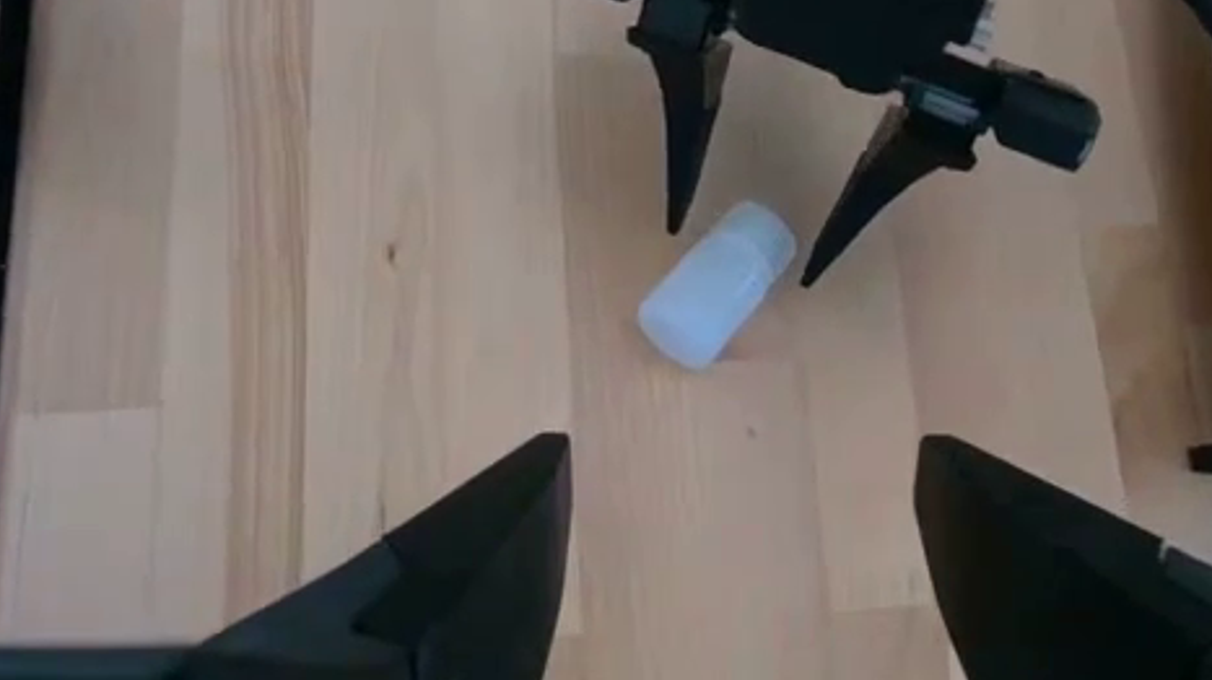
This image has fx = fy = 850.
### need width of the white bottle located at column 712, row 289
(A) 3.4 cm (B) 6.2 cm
(A) 3.4 cm

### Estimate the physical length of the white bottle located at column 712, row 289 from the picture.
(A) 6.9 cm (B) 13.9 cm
(A) 6.9 cm

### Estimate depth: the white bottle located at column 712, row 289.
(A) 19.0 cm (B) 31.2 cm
(B) 31.2 cm

